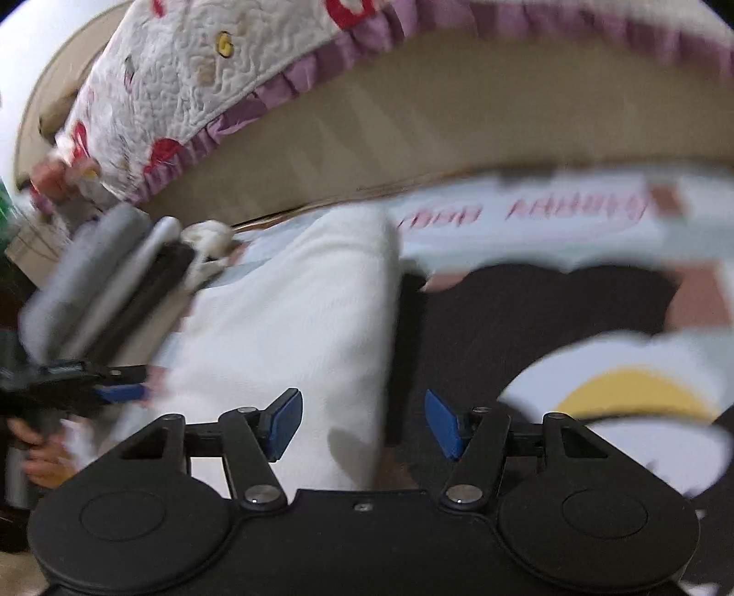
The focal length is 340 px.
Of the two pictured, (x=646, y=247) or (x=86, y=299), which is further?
(x=86, y=299)

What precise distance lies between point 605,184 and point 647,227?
0.080 metres

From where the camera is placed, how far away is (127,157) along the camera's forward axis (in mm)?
576

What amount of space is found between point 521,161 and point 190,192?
2.062ft

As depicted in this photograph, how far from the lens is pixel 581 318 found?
206 mm

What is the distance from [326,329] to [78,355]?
410 mm

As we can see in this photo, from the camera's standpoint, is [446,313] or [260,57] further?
[260,57]

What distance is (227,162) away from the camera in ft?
1.734

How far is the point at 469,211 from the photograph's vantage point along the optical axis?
340 mm

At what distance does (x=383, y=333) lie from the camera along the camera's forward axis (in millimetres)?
220

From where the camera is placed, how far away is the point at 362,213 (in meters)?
0.255

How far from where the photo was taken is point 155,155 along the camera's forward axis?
0.542 metres

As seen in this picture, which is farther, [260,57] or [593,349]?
[260,57]

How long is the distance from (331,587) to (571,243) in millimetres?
302

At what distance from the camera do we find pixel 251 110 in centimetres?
41.2

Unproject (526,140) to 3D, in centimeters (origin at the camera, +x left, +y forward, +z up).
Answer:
(-19.9, 33.5, 21.6)

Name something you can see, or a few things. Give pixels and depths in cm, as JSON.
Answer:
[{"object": "black cloth", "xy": [528, 330], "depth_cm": 22.3}]

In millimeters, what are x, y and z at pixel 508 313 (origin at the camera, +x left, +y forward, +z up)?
(-110, 240, 5)
